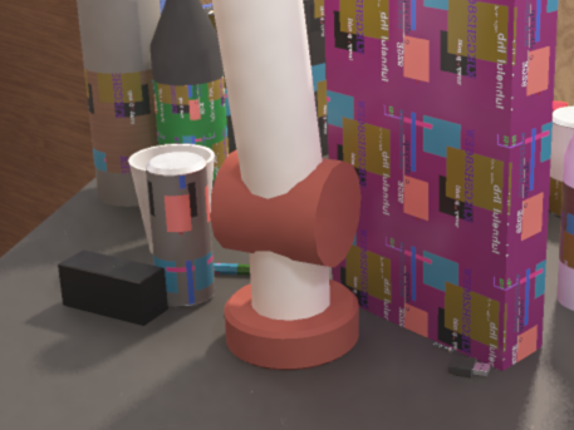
[request] What distance separates the box seen at 445,149 from the camera (inches)? No need to be exact. Use a full sentence.
[reply] From the viewpoint of this photo, the box seen at 445,149 is 32 inches away.
[request] Is it the case that the surface at 552,288 is closer to the camera than the surface at 238,203? (Y/N)
[reply] N
[request] distance camera the surface at 33,34
Report lengths in inches. No need to be exact. Use a full sentence.
[reply] From the lens, the surface at 33,34 is about 70 inches away.
[request] Camera-to-surface at 162,70 range (inches)? No need to be exact. Use a full sentence.
[reply] The camera is separated from the surface at 162,70 by 44 inches.
